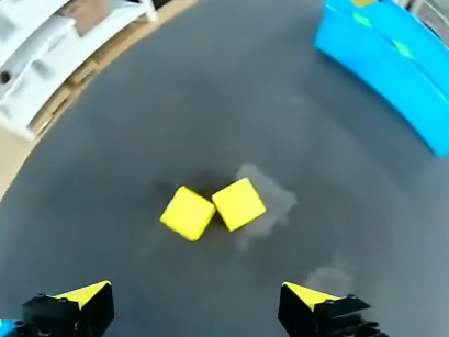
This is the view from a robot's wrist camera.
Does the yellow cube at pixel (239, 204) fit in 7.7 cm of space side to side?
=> yes
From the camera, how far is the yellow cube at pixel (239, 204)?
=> 0.169 m
